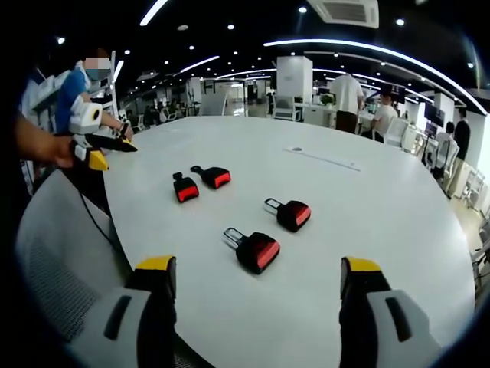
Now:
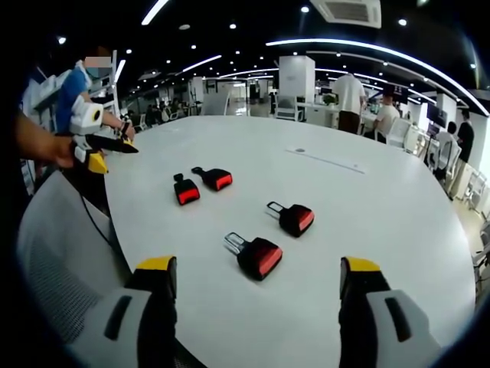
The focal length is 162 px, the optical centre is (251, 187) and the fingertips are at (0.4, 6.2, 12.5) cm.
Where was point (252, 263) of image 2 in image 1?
[250, 257]
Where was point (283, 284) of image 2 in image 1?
[281, 278]
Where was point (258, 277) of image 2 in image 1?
[256, 270]
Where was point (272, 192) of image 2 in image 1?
[270, 190]
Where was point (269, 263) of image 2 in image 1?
[266, 256]
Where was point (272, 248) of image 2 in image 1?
[269, 241]
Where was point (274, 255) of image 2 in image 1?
[272, 249]
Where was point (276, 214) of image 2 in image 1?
[273, 210]
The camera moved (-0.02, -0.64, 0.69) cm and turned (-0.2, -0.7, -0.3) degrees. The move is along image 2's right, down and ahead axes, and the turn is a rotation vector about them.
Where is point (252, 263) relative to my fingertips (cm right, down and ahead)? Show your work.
Same point in image 1: (250, 257)
Lens distortion: small
Corrected for the turn = (250, 257) rotated by (0.2, 0.7, 0.3) degrees = (252, 256)
Disparity in y = 256 − 263 = -7 px, too small to triangulate
Depth by eye ≈ 18.8 cm
Right of the camera ≈ 0.2 cm
Down from the camera ≈ 9.6 cm
From the fingertips = (right, down, depth) − fingertips = (0.2, 9.6, 18.8) − (0.4, 6.2, 12.5) = (-0.2, 3.4, 6.3) cm
If I closed now, would that point be between the fingertips? no
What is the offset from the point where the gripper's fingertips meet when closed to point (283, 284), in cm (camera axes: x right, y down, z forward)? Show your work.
Same point in image 1: (281, 278)
Lens distortion: too large to triangulate
Depth by eye ≈ 18.1 cm
Right of the camera ≈ 4.3 cm
Down from the camera ≈ 12.7 cm
From the fingertips = (right, down, depth) − fingertips = (4.3, 12.7, 18.1) − (0.4, 6.2, 12.5) = (3.9, 6.5, 5.6) cm
If I closed now, would that point be between the fingertips? no
